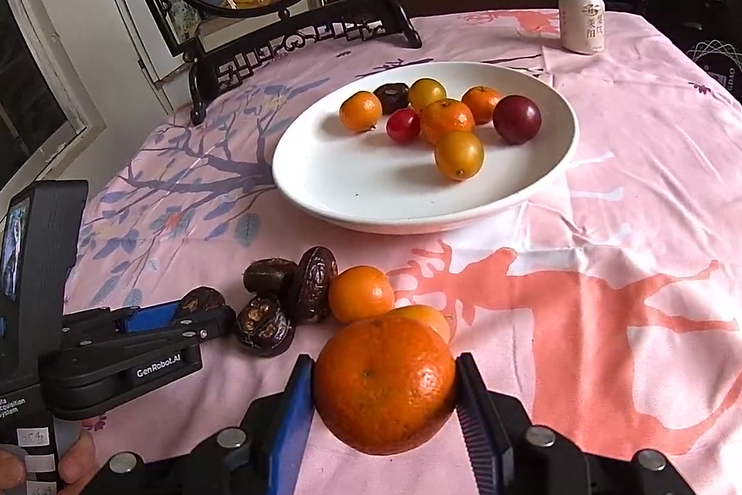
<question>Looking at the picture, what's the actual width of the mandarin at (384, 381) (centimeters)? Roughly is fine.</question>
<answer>about 4 cm</answer>
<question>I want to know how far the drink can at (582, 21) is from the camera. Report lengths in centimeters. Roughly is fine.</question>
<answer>about 38 cm</answer>
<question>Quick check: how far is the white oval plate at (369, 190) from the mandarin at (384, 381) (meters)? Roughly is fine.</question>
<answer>about 0.22 m</answer>
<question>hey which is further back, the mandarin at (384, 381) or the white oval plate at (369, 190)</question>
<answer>the white oval plate</answer>
